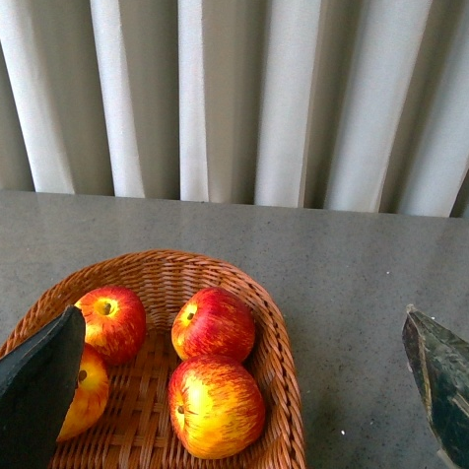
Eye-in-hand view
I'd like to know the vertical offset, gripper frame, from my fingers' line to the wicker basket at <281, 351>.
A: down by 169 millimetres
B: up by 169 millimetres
A

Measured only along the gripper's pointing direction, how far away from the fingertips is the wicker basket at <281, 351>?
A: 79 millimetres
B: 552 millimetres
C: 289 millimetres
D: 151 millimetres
D

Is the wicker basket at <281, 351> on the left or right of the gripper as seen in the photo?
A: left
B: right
B

